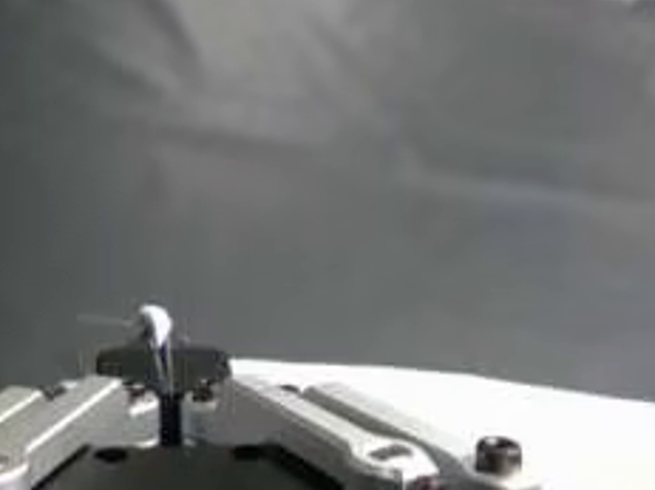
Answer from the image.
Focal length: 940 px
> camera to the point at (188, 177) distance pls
40.2cm
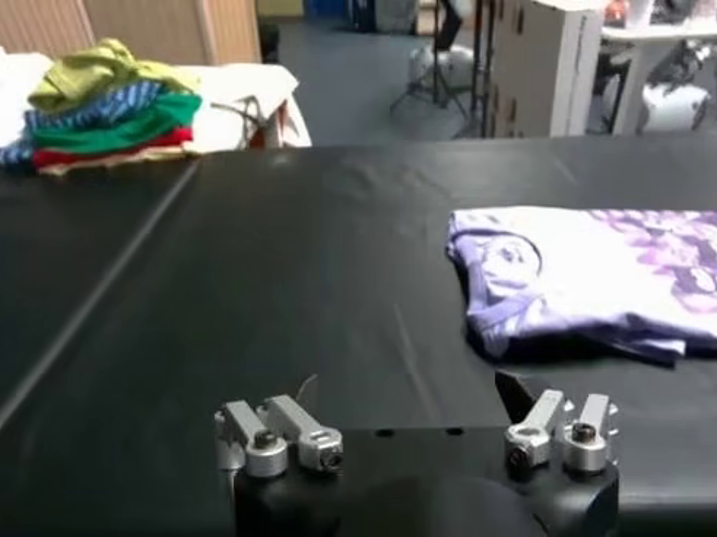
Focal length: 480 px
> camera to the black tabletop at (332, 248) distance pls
50.7cm
